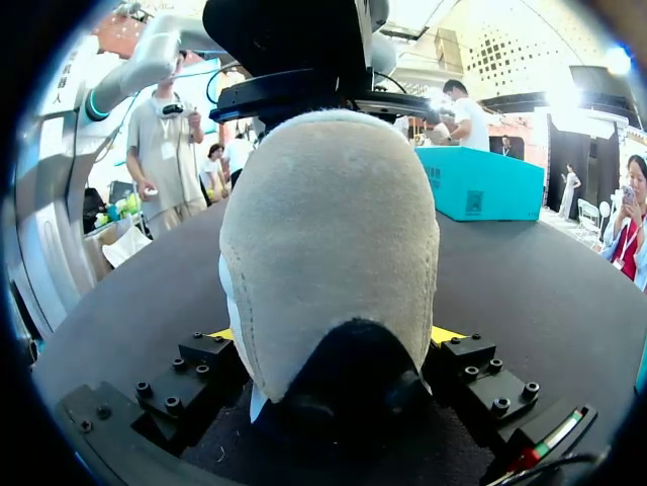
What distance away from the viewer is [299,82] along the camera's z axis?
87mm

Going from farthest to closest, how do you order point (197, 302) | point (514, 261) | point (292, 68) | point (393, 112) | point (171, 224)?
1. point (171, 224)
2. point (514, 261)
3. point (197, 302)
4. point (393, 112)
5. point (292, 68)

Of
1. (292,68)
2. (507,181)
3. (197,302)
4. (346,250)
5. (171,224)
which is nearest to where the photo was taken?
(346,250)

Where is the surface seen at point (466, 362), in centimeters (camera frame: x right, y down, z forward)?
(4.8, 4.2, 6.0)

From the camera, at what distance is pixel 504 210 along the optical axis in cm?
34.8

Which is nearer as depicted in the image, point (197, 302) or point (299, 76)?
point (299, 76)

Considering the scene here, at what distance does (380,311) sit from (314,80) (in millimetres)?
113

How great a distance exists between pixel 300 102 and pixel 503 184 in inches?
16.92

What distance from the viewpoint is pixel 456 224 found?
0.337 m

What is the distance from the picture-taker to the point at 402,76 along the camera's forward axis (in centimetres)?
414.1

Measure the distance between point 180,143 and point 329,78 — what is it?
3.965 feet

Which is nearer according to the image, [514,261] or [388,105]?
[388,105]

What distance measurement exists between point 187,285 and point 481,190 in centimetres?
48.7

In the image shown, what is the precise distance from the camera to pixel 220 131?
3.410 m

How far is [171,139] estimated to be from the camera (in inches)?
29.08

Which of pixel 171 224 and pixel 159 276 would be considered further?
pixel 171 224

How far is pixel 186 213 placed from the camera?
93.2 cm

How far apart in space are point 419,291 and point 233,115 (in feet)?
0.459

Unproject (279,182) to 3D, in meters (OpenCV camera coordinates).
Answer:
(-0.015, -0.017, 0.052)

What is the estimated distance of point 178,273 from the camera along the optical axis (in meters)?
0.216

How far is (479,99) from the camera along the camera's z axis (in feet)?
12.826

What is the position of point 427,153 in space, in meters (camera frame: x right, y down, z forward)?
(0.207, -0.223, 0.430)

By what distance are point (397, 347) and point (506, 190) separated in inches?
18.11
